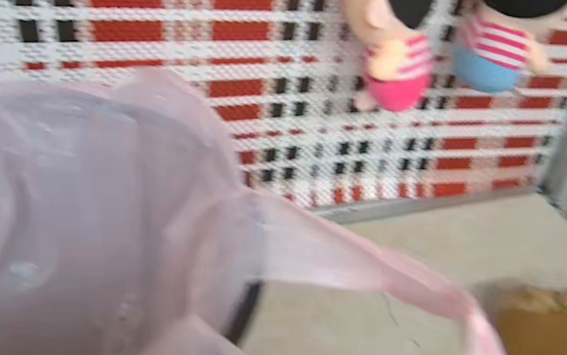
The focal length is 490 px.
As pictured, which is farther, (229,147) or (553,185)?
(553,185)

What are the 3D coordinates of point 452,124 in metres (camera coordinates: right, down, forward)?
(0.255, -0.075, 0.714)

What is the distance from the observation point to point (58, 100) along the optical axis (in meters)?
0.315

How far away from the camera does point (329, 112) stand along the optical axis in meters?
0.640

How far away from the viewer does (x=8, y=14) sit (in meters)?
0.453

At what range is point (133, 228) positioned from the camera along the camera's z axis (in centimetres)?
36.5

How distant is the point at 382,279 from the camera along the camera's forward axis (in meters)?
0.217

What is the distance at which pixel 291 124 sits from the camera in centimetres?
63.4

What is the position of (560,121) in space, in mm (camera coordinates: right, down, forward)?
(453, -85, 765)

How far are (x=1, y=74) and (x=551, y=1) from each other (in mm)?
550

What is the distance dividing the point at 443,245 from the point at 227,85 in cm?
35.5

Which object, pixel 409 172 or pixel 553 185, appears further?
pixel 553 185

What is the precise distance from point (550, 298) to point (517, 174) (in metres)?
0.362

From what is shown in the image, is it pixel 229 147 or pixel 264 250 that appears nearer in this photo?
pixel 264 250

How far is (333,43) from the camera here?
22.68 inches

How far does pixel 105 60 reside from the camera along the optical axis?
50.4cm

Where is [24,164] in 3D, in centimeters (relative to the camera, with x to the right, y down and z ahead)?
(-16.1, -0.8, 32.1)

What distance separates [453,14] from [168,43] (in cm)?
34.6

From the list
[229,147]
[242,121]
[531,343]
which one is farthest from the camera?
[242,121]

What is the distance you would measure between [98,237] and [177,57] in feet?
0.761

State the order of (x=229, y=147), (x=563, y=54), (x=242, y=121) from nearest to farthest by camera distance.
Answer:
(x=229, y=147), (x=242, y=121), (x=563, y=54)

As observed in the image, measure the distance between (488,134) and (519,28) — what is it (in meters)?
0.259

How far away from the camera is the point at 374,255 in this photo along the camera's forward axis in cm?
21.9
